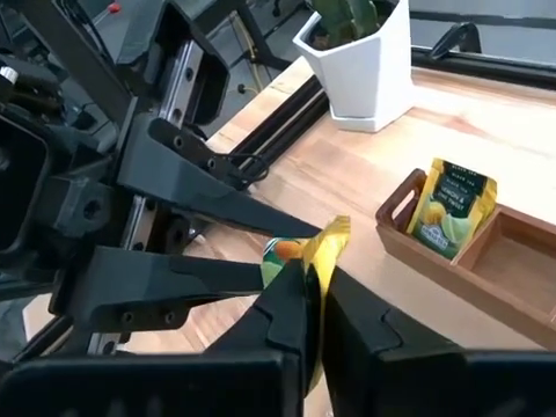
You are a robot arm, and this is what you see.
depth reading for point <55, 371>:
3.4 cm
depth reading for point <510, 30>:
178.9 cm
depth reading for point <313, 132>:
59.4 cm
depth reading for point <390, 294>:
37.8 cm
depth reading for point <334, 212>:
47.6 cm
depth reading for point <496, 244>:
35.3 cm
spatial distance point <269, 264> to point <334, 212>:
35.4 cm
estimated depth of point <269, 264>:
13.0 cm
